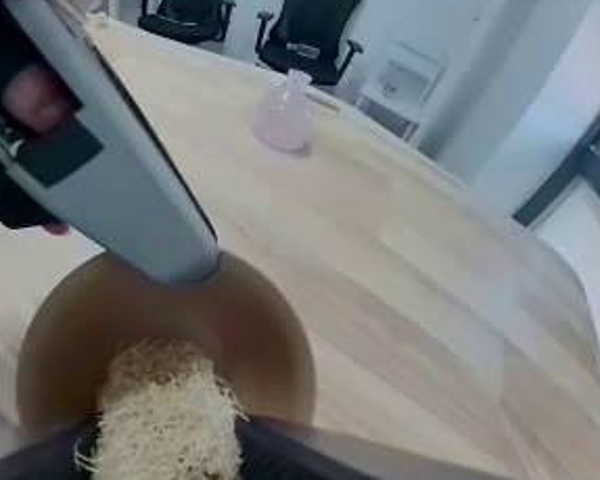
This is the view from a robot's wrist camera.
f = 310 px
1. For pixel (345, 5) and pixel (185, 205), whose distance to the camera is larger?
pixel (345, 5)
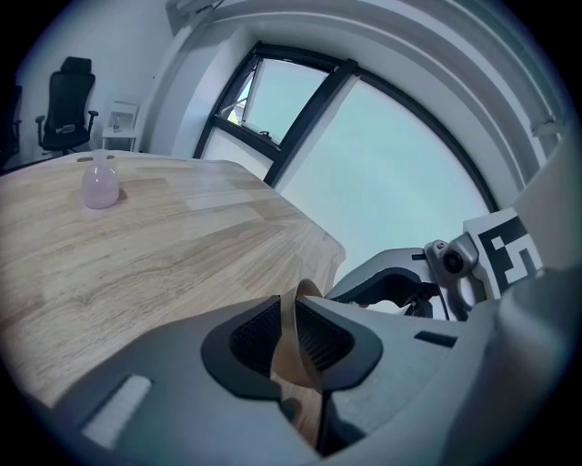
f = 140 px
2. For pixel (358, 269) and pixel (316, 185), whose distance to the camera is larger?
pixel (316, 185)
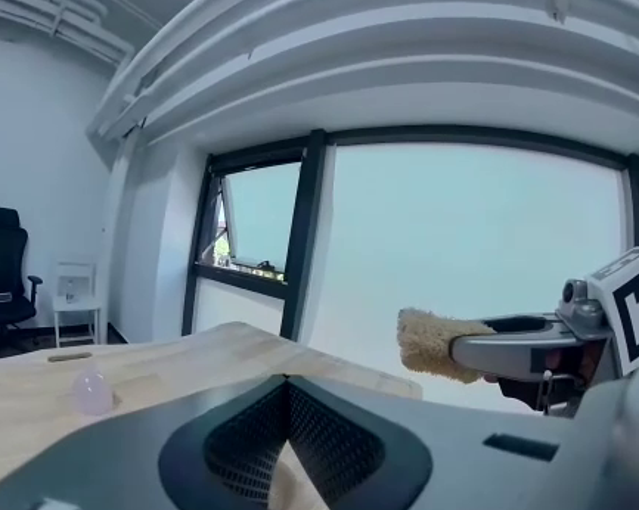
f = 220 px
3. For pixel (95, 255) and pixel (449, 301), whose distance to the camera is larger?
pixel (95, 255)
